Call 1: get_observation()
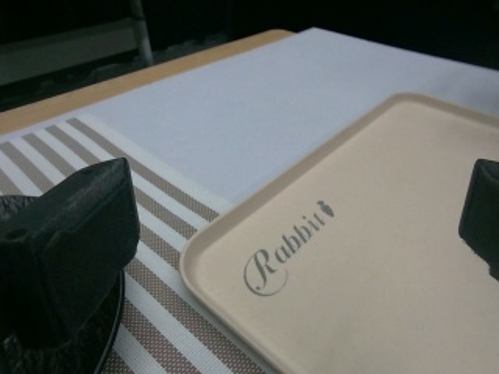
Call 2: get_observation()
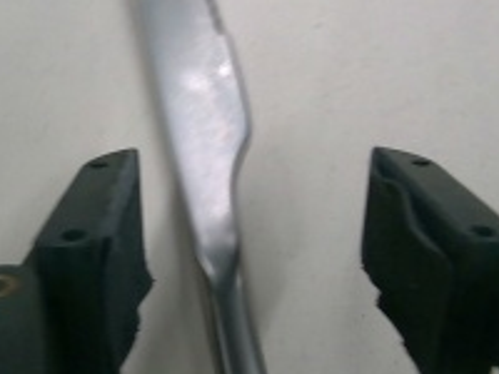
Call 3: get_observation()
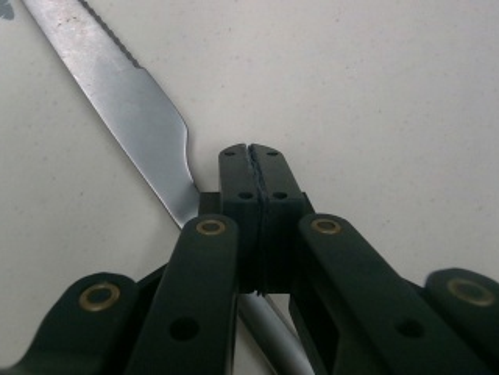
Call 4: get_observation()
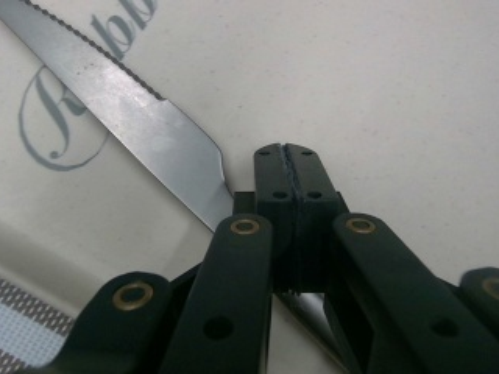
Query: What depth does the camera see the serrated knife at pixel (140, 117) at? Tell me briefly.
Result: Looks like 11.1 cm.
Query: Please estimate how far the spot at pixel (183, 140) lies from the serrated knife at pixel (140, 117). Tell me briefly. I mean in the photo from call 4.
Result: About 1.6 cm.
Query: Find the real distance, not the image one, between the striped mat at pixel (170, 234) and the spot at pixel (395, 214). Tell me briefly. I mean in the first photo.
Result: Somewhere around 17.7 cm.
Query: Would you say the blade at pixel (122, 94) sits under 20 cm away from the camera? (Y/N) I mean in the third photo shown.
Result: Y
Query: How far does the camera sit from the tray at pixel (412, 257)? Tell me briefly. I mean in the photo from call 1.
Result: Estimated at 23.1 cm.
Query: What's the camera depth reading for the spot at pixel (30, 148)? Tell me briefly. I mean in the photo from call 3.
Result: 9.9 cm, roughly.
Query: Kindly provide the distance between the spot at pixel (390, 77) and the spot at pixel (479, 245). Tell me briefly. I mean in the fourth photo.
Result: Around 6.5 cm, point to point.
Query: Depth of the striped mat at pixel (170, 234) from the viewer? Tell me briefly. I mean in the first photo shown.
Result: It's roughly 25.5 cm from the lens.
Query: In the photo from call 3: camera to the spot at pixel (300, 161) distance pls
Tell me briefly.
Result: Somewhere near 11.5 cm.
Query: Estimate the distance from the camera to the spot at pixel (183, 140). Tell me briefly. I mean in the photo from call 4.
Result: Looks like 11.1 cm.
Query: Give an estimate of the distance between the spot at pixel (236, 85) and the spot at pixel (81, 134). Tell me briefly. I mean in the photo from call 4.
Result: 5.3 cm or so.
